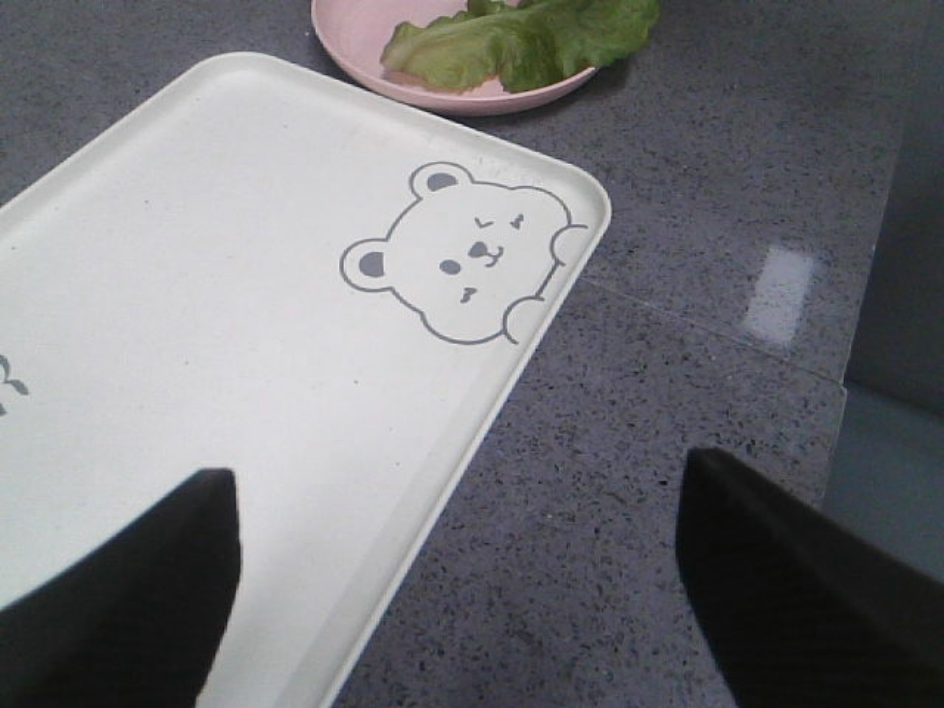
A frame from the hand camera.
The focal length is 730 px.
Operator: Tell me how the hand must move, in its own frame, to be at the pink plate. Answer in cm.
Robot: left 6.0 centimetres, up 7.4 centimetres and forward 41.2 centimetres
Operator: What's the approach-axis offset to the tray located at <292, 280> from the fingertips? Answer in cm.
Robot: 24.0 centimetres
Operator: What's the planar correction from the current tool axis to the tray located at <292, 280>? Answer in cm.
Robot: left 7.6 centimetres and down 4.1 centimetres
